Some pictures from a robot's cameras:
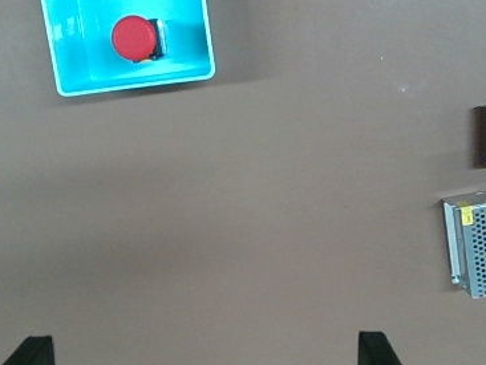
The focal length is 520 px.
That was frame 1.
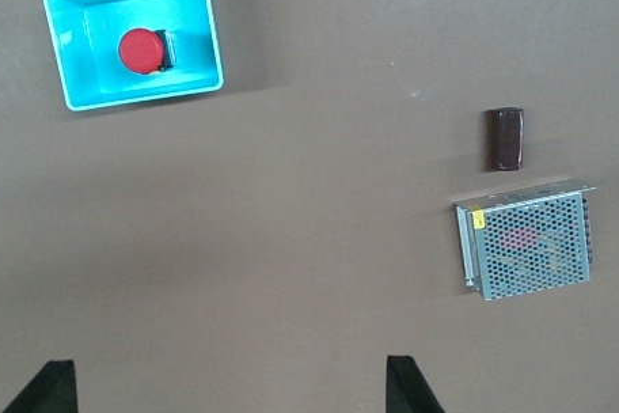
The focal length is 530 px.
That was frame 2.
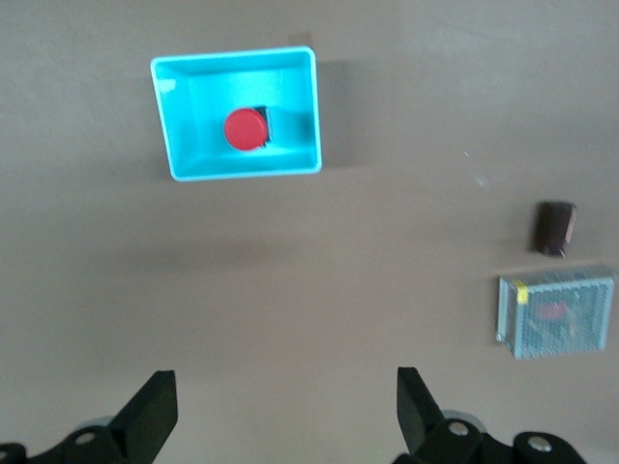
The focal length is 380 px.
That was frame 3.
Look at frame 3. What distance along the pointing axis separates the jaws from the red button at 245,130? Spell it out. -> Eighteen centimetres
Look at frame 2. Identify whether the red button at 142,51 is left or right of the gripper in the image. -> Left
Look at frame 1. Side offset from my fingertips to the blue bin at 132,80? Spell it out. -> Left by ten centimetres
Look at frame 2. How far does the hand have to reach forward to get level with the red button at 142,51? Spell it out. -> Thirty centimetres
